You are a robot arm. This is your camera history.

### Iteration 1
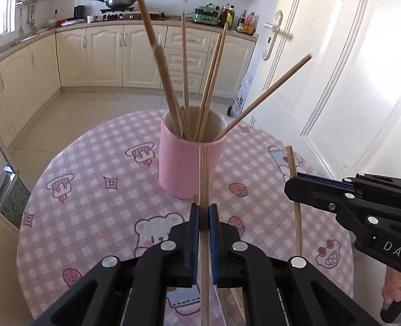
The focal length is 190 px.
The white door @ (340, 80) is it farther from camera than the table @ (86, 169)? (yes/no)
yes


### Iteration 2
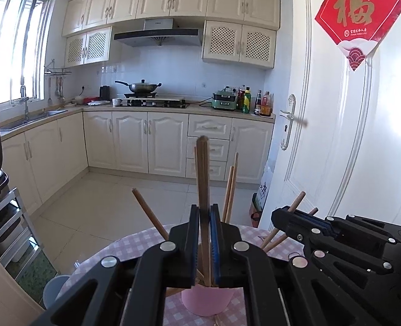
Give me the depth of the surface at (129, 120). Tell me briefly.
It's about 176.5cm away.

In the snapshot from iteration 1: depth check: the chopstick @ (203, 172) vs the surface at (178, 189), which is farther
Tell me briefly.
Probably the surface at (178, 189).


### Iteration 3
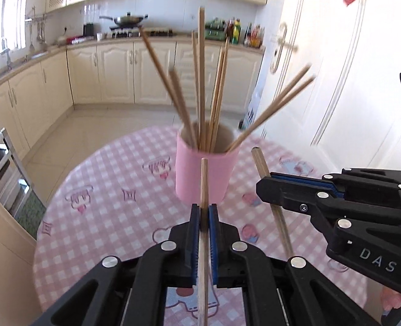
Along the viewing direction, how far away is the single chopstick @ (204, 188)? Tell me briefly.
That's 13.7cm.

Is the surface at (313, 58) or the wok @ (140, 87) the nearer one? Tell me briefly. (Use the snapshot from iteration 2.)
The surface at (313, 58), I think.

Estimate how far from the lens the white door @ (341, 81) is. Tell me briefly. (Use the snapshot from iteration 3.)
I'd estimate 40.1cm.

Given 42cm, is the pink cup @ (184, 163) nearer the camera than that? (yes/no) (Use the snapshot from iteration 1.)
yes

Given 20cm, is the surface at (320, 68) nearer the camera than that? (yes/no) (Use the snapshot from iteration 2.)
no

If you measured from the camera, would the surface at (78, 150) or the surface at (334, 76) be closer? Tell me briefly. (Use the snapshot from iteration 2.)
Pretty sure it's the surface at (334, 76).

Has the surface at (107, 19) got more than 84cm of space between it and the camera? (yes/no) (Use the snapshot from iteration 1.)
yes

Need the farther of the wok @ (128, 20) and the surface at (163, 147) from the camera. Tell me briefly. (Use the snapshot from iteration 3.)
The farther one is the wok @ (128, 20).

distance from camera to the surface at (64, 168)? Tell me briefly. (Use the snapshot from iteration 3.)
117.4cm from the camera.

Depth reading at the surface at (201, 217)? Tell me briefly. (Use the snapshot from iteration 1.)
11.9cm from the camera.

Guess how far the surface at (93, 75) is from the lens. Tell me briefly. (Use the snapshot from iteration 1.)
Roughly 158.4cm.

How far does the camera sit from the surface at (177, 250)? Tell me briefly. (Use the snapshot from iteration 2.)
I'd estimate 7.8cm.

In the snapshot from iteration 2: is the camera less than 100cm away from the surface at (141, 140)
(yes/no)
no

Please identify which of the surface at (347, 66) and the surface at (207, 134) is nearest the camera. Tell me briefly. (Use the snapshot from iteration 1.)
The surface at (207, 134), by the look of it.

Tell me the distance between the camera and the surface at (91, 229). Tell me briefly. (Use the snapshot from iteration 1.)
20.7cm.

